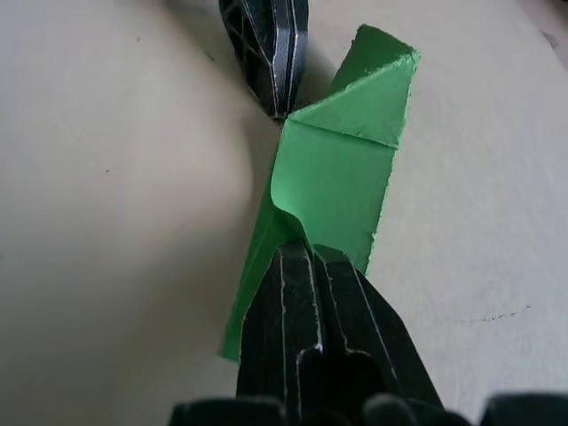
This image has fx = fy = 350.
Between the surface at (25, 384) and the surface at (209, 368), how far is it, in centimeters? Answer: 3.6 centimeters
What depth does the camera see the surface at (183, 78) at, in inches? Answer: 4.7 inches
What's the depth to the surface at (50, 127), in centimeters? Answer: 9.3 centimeters
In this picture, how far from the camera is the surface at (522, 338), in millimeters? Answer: 125 millimeters
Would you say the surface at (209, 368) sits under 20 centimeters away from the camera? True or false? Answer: true
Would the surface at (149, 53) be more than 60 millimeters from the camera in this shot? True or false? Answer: true
